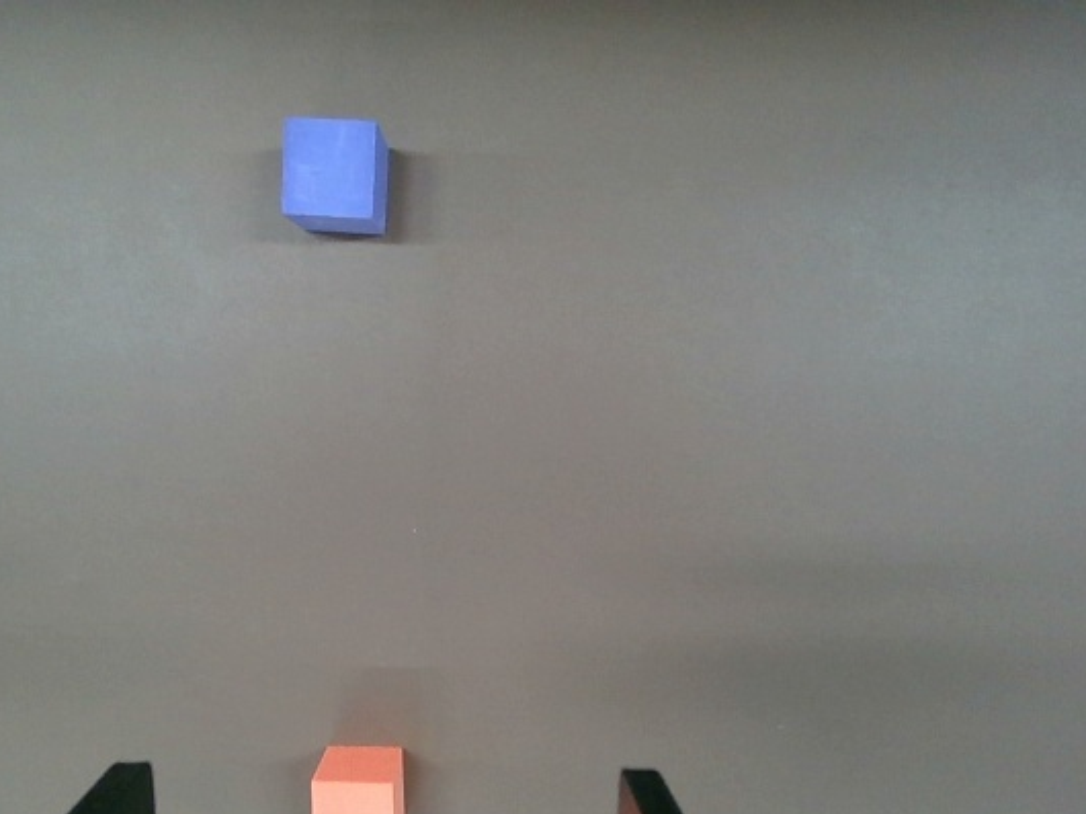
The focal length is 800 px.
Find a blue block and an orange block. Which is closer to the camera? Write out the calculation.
Blue block: at (332, 158), depth: about 50.6 cm
Orange block: at (361, 778), depth: about 58.5 cm
Comparison: 50.6 < 58.5
Closer: blue block
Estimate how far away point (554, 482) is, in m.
0.59
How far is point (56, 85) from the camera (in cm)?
56.8
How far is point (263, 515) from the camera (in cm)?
60.8
